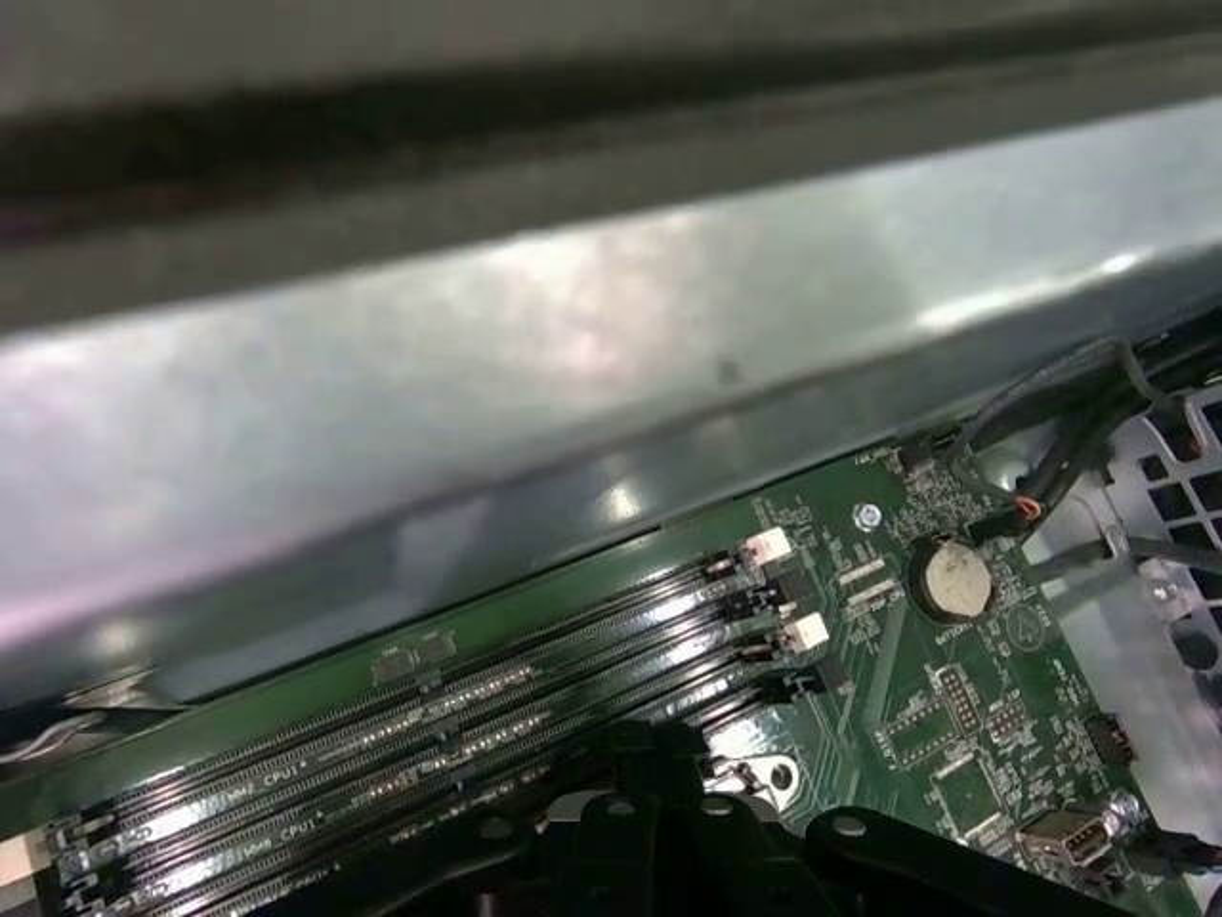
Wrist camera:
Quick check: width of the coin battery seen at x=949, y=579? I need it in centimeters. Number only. 2.3
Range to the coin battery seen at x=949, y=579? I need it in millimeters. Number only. 194
